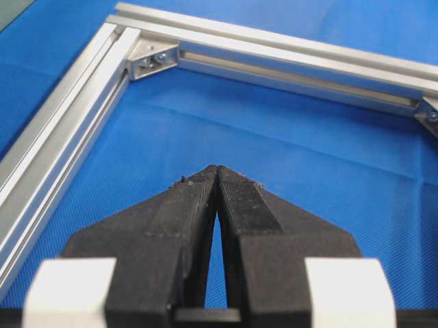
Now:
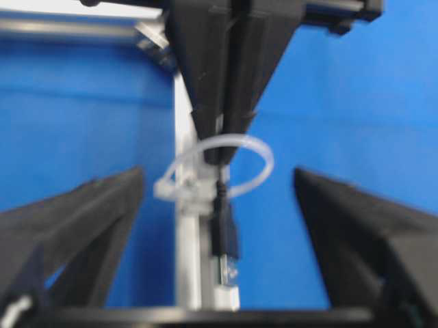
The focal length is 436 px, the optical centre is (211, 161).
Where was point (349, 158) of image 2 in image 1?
out of view
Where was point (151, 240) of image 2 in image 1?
out of view
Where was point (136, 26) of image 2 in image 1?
[423, 99]
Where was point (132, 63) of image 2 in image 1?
[407, 136]
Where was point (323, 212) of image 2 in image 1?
on the gripper
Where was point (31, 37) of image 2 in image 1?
[304, 92]
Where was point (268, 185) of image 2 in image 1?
out of view
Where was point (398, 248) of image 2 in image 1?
on the gripper
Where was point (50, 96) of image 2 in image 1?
[326, 159]
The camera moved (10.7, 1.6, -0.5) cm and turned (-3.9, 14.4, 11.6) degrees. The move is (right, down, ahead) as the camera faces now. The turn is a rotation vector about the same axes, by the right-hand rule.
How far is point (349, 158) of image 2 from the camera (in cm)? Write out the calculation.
In image 1: out of view, so can't triangulate
Depth by eye ≈ 30.0 cm
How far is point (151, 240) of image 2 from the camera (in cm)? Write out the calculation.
In image 1: out of view, so can't triangulate
Depth by eye ≈ 24.3 cm
